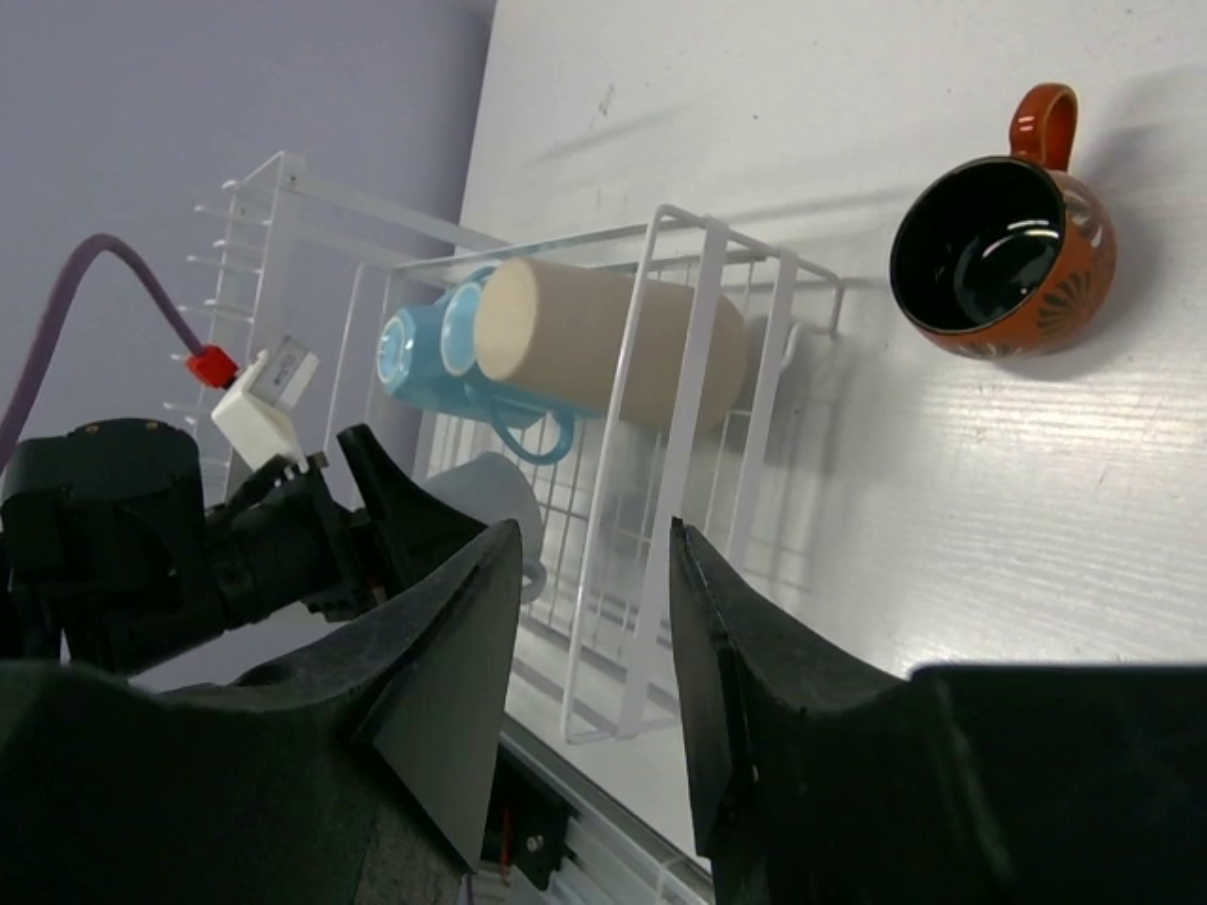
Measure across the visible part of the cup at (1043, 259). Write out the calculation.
Actual span: about 8.0 cm
Edge pixels: (957, 169), (1094, 312)
Span in the image = sqrt((1094 - 957)^2 + (312 - 169)^2) = 198 px
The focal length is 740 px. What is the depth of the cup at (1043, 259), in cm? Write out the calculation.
Distance = focal length * actual span / span in the image = 740 * 8.0 / 198 = 29.9 cm
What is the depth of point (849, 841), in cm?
4.3
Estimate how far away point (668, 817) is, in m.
0.473
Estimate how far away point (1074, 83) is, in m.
0.331
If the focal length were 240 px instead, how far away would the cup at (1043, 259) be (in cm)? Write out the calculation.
Distance = focal length * actual span / span in the image = 240 * 8.0 / 198 = 9.7 cm
